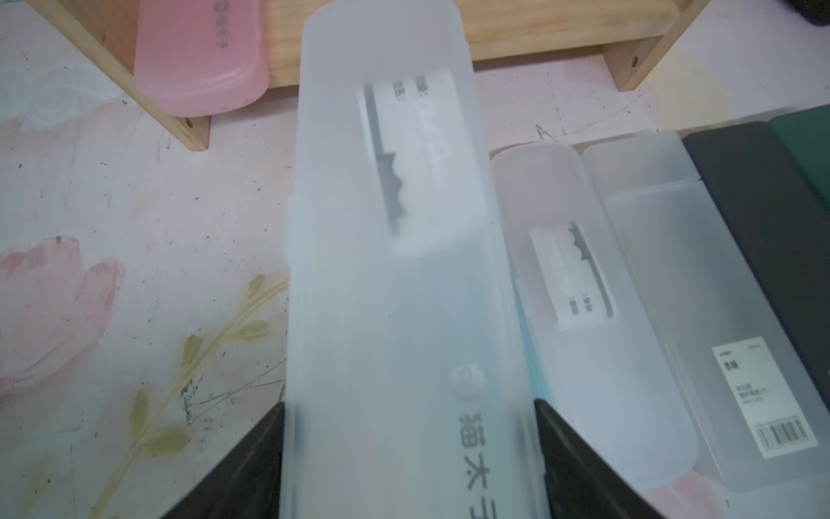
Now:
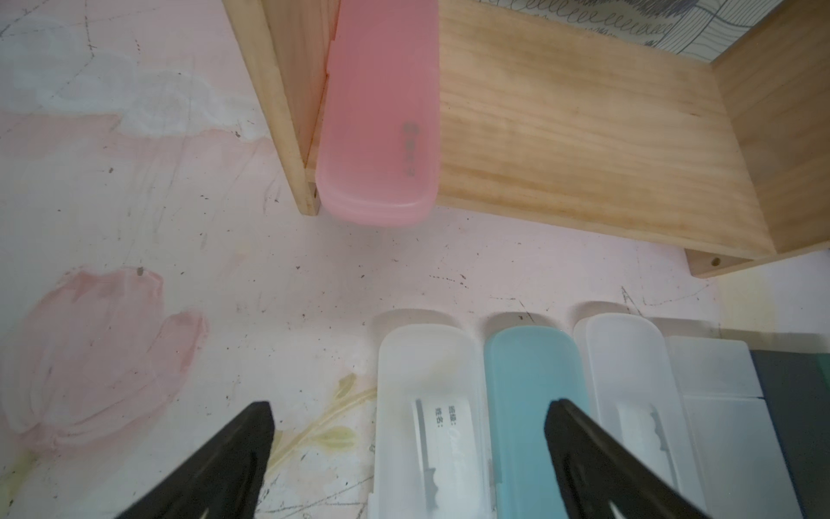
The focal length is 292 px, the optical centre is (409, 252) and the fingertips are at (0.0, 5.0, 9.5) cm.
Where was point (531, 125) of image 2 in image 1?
out of view
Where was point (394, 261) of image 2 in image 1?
[287, 167]
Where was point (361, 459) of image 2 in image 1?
[278, 343]
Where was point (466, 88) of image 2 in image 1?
out of view
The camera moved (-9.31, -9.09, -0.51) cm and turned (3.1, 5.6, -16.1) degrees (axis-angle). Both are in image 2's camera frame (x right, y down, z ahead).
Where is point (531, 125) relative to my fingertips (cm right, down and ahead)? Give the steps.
Match in image 1: out of view, so can't triangulate
Estimated depth ≈ 23.2 cm
Right of the camera ≈ 9.7 cm
Down from the camera ≈ -9.5 cm
From the fingertips = (right, down, depth) - fingertips = (9.7, -9.5, 23.2) - (0.0, 5.0, 9.5) = (9.7, -14.5, 13.7) cm
Is that point where the fingertips would close? no
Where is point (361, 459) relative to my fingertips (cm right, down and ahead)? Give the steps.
Match in image 1: (278, 343)
Lens distortion: small
Without the rotation = (278, 343) rotated by (-3.1, -5.6, 16.1) degrees = (216, 319)
Parallax in x = 216 - 361 = -145 px
Pixels from centre = 216 - 409 = -193 px
Depth = (focal length * move right - pixels from centre * move ahead) / parallax = (292 * (-9.31) - (-193) * (-0.51)) / (-145) = (-2718.52 - 98.43) / (-145) = -2816.95 / (-145) = 19.4 cm
Right of the camera ≈ -3.2 cm
Down from the camera ≈ 12.9 cm
From the fingertips = (right, down, depth) - fingertips = (-3.2, 12.9, 19.4) - (0.0, 5.0, 9.5) = (-3.2, 7.9, 9.9) cm
Is that point where the fingertips would close? no
